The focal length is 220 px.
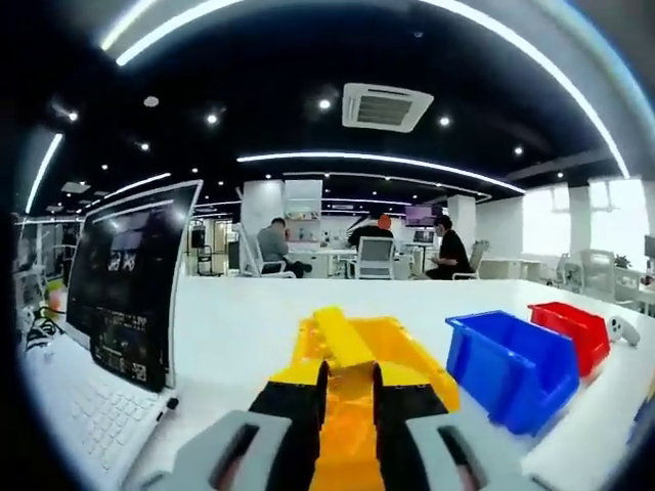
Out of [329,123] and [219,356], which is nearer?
[219,356]

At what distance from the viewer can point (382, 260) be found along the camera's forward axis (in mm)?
2603

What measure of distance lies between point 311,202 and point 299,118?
1.659 metres

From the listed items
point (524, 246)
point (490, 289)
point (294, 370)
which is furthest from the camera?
point (524, 246)

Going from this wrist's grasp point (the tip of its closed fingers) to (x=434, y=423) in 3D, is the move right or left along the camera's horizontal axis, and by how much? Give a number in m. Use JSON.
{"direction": "right", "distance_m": 0.031}

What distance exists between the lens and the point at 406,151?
11.049ft

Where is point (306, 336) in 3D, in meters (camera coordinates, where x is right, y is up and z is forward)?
(-0.035, -0.070, 0.201)

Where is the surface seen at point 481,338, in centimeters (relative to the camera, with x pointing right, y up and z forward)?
(14.4, -7.6, 18.1)

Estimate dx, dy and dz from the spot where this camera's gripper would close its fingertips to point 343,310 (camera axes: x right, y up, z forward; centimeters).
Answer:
(0.4, -6.1, 39.6)

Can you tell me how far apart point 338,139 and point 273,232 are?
183.9 cm

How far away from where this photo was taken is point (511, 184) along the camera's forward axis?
12.380ft

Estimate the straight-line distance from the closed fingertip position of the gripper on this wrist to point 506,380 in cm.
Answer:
16.4

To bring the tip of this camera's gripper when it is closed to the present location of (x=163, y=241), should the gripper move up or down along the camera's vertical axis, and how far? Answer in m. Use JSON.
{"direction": "up", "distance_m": 0.078}

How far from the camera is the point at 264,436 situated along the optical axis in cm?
4.5

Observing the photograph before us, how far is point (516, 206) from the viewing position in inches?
158.01

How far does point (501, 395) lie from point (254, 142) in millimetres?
3829

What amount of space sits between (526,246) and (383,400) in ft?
18.714

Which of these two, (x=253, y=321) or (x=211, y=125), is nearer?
(x=253, y=321)

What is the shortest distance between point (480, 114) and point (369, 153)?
82.24 inches

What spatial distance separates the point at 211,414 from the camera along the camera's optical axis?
0.148m

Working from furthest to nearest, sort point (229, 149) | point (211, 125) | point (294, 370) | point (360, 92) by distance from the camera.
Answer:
point (229, 149) > point (211, 125) > point (360, 92) > point (294, 370)

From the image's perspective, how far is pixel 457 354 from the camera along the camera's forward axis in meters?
0.217

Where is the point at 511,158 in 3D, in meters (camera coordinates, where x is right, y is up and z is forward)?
(3.137, 1.988, 2.730)

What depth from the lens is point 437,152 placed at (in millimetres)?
3243

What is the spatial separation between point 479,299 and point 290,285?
2.185 feet

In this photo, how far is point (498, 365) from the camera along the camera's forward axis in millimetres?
150
